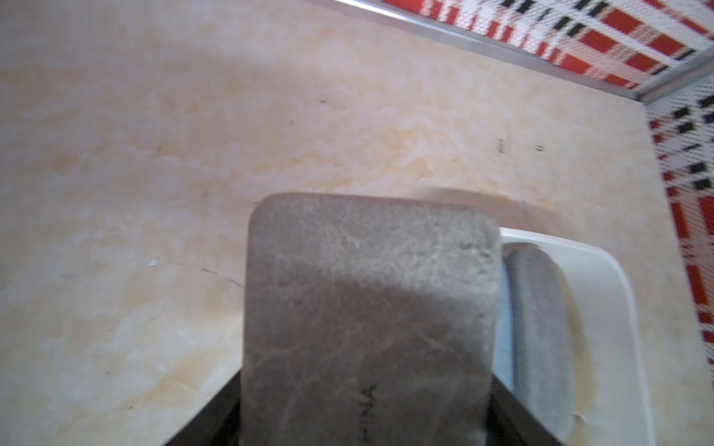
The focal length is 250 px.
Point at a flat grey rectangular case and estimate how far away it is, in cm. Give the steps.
Location: (367, 309)
Edge pixels: (244, 318), (494, 328)
Size in pixels = √((494 - 244)² + (328 - 318)²) = 250 px
True size ≈ 6.1 cm
Distance from the camera = focal length · true size / size in pixels = 250 · 6.1 / 250 = 6.1 cm
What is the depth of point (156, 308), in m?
0.214
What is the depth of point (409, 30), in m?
0.360
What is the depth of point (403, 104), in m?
0.331
